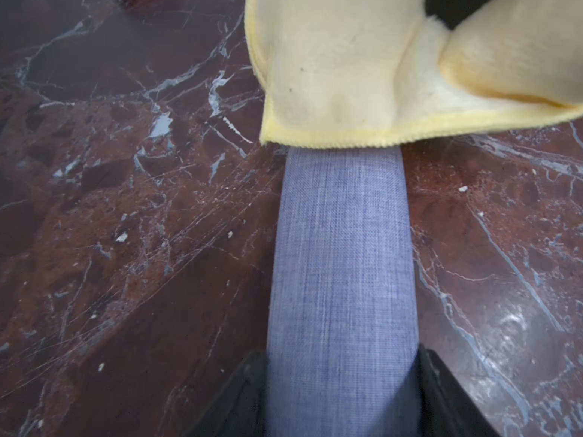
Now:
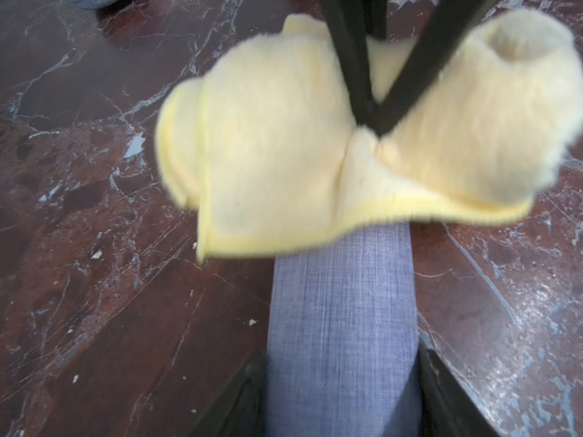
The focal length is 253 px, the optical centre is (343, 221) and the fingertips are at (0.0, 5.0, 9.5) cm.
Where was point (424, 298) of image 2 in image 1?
[468, 301]
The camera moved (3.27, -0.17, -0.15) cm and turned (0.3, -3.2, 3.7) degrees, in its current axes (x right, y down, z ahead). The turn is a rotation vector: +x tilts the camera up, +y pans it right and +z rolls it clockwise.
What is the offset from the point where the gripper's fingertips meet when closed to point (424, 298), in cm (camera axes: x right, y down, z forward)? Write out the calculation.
In image 1: (468, 301)
Lens distortion: small
With the camera's turn undone = (468, 301) rotated by (-0.3, 3.2, -3.7) degrees = (491, 296)
Disparity in x = 491 - 424 = 67 px
Pixels from centre = 491 - 343 = 148 px
Depth = (focal length * move right - pixels from centre * move ahead) / disparity = (253 * 3.27 - 148 * (-0.15)) / 67 = (827.31 - (-22.2)) / 67 = 849.51 / 67 = 12.7 cm
Right of the camera ~ 4.1 cm
Down from the camera ~ 3.6 cm
Offset = (right, down, depth) - fingertips = (4.1, 3.6, 12.7) - (0.0, 5.0, 9.5) = (4.1, -1.4, 3.2) cm
Would closing now pinch that exact spot? no
